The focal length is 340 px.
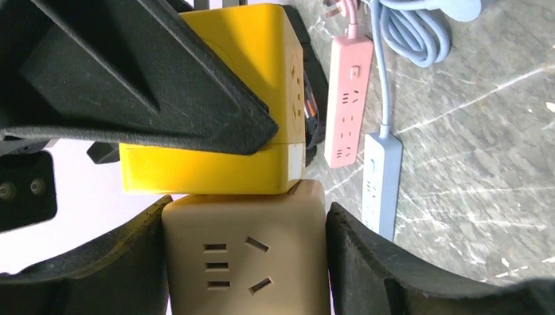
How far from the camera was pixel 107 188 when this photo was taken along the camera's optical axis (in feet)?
2.418

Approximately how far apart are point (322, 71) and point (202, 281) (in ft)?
1.675

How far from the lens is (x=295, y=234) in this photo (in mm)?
107

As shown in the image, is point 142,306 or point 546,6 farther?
point 546,6

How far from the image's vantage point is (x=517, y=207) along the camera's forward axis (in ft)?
0.893

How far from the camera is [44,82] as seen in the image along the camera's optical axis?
110 mm

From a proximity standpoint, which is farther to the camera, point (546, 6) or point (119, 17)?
point (546, 6)

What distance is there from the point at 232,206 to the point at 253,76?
0.134 feet

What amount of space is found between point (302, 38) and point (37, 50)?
0.535m

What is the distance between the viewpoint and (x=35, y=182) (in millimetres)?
185

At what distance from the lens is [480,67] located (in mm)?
274

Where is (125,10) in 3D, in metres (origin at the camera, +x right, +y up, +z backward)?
(-0.045, 0.043, -0.102)

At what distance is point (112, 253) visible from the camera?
86mm

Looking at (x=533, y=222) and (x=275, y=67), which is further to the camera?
(x=533, y=222)

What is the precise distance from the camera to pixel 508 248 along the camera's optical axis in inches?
11.42

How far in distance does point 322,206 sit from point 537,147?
213 millimetres

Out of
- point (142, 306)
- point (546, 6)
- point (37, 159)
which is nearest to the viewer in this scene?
point (142, 306)

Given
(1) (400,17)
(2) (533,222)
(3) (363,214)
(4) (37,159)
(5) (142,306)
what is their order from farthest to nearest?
1. (3) (363,214)
2. (1) (400,17)
3. (2) (533,222)
4. (4) (37,159)
5. (5) (142,306)

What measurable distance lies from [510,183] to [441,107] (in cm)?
9.2

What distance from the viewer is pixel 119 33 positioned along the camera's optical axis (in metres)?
0.103

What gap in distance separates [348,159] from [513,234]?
273 mm

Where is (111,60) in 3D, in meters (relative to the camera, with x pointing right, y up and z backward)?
(-0.050, 0.029, -0.102)

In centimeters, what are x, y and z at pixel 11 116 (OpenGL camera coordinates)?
(-8.4, 1.3, -10.6)
